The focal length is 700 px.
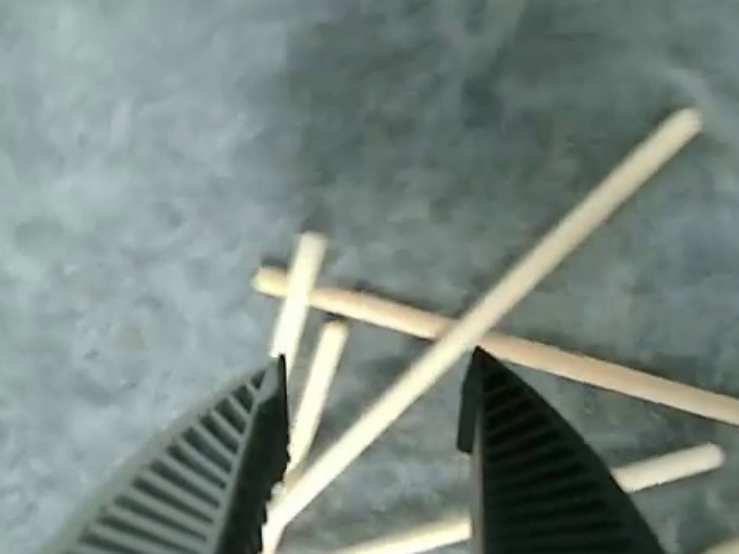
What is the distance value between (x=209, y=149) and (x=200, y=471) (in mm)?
77

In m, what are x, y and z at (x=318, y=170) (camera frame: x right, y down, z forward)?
(-0.011, -0.023, 0.151)

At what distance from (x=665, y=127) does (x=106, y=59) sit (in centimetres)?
11.3

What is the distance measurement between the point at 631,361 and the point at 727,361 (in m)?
0.021

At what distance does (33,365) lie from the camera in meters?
0.170

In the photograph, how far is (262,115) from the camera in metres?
0.147

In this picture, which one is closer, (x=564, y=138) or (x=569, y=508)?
(x=569, y=508)

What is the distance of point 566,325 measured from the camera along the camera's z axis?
15.7 centimetres

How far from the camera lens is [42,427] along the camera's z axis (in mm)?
175

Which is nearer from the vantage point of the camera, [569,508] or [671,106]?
[569,508]

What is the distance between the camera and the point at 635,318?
15.6cm

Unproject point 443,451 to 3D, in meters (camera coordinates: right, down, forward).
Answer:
(0.018, 0.042, 0.171)

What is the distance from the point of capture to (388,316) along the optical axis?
16.0 centimetres

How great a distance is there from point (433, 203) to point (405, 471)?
67 mm

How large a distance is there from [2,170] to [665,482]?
169 millimetres

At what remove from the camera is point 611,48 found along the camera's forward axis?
0.135 metres

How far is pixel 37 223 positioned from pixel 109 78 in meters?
0.038

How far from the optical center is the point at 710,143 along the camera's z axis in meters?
0.141

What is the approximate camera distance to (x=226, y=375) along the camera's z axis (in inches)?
6.68

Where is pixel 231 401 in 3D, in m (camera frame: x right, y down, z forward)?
(-0.022, 0.020, 0.112)

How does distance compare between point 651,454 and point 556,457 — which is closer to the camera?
point 556,457
